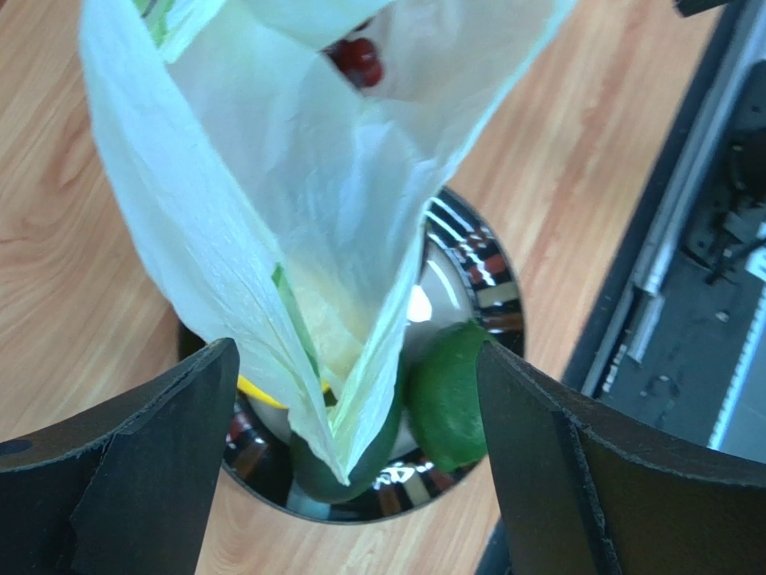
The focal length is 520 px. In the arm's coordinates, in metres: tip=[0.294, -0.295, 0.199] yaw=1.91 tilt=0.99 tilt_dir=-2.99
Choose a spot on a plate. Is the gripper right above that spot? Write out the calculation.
Plate: at (467, 288)
Going straight down, the gripper lands at: (276, 345)
Error right in the picture ≈ 0.127 m
Error up in the picture ≈ 0.040 m
Picture right, in the arm's axes = (cos(yaw), sin(yaw)) = (cos(1.91), sin(1.91)) = (-0.333, 0.943)
Picture up, in the arm's axes = (-sin(yaw), cos(yaw)) = (-0.943, -0.333)
Move = error right * picture right + error up * picture up = 0.127 * (-0.333, 0.943) + 0.040 * (-0.943, -0.333) = (-0.080, 0.106) m
Target = tip + move = (0.294, -0.295) + (-0.080, 0.106) = (0.214, -0.189) m
Length of the move = sqrt((-0.080)^2 + 0.106^2) = 0.133 m
Lined up (within 0.02 m)? 0.133 >= 0.02, so no
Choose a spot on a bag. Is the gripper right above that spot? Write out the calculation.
Bag: at (278, 170)
Going straight down, the gripper lands at: (276, 345)
Error right in the picture ≈ -0.009 m
Error up in the picture ≈ 0.090 m
Picture right, in the arm's axes = (cos(yaw), sin(yaw)) = (cos(1.91), sin(1.91)) = (-0.333, 0.943)
Picture up, in the arm's axes = (-sin(yaw), cos(yaw)) = (-0.943, -0.333)
Move = error right * picture right + error up * picture up = -0.009 * (-0.333, 0.943) + 0.090 * (-0.943, -0.333) = (-0.082, -0.038) m
Target = tip + move = (0.294, -0.295) + (-0.082, -0.038) = (0.212, -0.333) m
Length of the move = sqrt((-0.082)^2 + (-0.038)^2) = 0.090 m
Lined up (within 0.02 m)? 0.090 >= 0.02, so no
